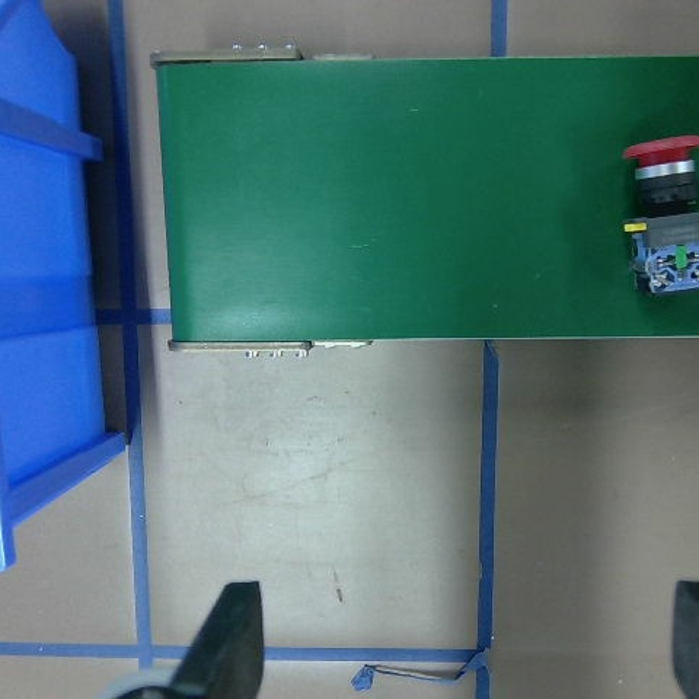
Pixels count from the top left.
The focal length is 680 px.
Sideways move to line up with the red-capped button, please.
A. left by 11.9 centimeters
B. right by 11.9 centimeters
B
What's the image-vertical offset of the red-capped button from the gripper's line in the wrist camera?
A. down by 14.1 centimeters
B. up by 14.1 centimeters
B
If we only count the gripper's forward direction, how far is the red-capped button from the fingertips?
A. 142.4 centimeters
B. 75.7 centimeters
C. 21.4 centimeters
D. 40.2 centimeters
C
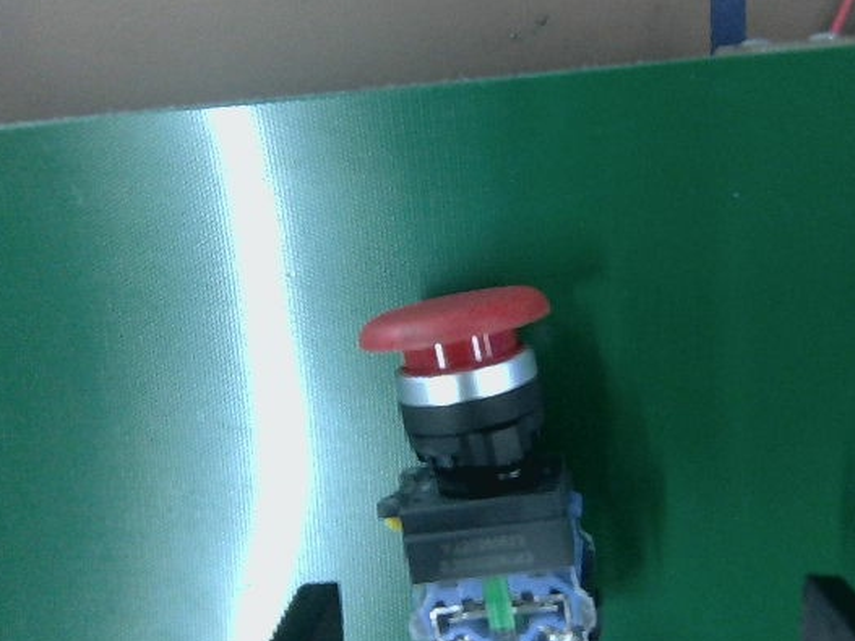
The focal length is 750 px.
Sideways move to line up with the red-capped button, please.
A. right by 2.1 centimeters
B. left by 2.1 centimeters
B
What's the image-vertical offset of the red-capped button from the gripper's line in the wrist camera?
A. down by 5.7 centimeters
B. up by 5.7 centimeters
B
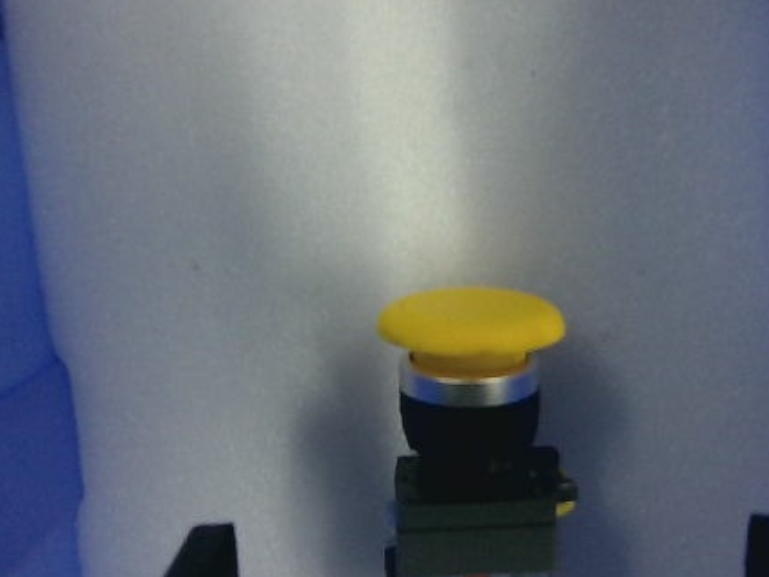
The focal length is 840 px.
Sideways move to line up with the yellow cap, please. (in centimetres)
Left by 0.5 centimeters
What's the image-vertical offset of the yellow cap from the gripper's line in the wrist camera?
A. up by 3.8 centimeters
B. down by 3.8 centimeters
A
